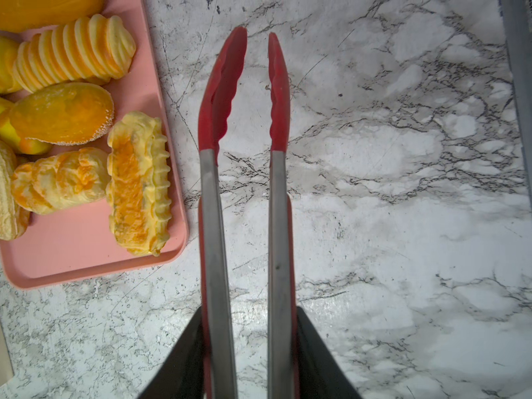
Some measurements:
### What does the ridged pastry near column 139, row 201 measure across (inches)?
Just about 2.6in.

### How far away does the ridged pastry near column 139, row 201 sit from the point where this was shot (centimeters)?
The depth is 23.2cm.

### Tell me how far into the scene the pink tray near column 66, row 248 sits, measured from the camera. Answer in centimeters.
The depth is 29.7cm.

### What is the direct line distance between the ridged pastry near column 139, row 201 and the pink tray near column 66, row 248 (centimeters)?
It's about 15.7cm.

